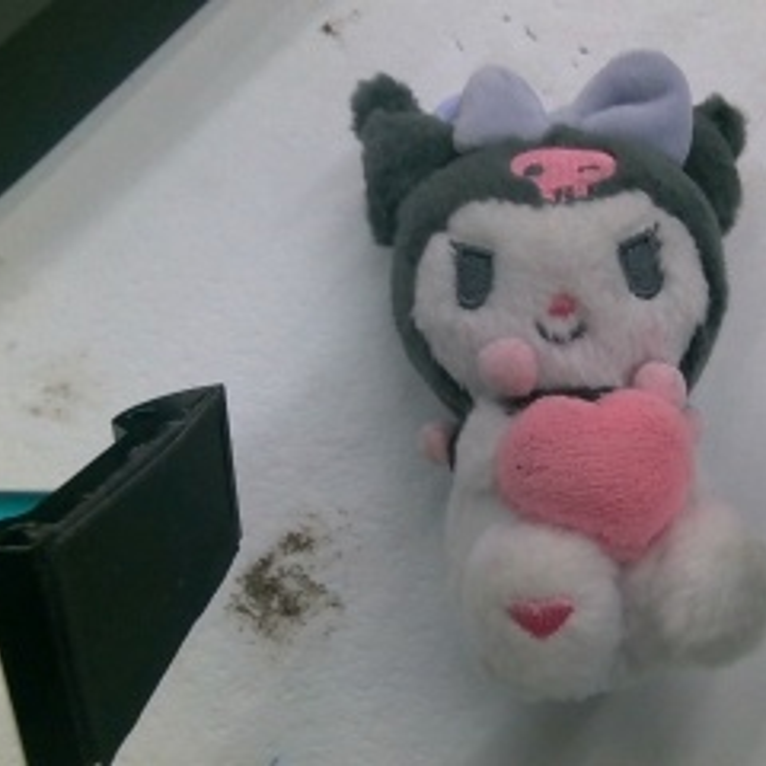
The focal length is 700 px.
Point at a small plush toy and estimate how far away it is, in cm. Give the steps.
Position in the image: (553, 215)
Edge pixels: (547, 114), (598, 690)
Span in pixels = sqrt((598 - 547)**2 + (690 - 114)**2) = 578 px
True span ~ 10.3 cm
Depth = focal length * true span / span in pixels = 700 * 10.3 / 578 = 12.5 cm
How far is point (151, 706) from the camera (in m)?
0.14
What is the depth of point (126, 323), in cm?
17.1
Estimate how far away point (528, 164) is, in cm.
12.5
